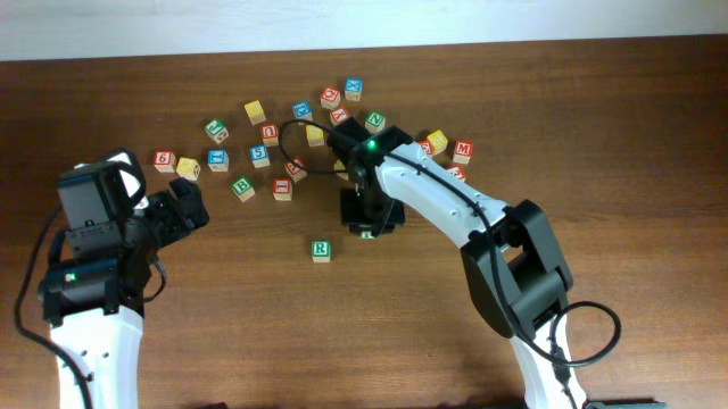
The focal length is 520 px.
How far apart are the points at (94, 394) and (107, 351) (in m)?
0.04
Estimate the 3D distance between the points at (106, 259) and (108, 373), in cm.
10.4
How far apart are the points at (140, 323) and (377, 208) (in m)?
0.38
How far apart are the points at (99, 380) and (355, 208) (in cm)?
46.8
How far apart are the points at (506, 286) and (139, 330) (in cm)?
35.8
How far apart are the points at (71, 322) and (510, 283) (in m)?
0.41
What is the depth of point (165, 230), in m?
0.65
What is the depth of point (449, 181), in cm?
59.0
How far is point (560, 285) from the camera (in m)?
0.54
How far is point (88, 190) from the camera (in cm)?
50.5
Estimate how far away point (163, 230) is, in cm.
63.8
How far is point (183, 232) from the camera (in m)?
0.65
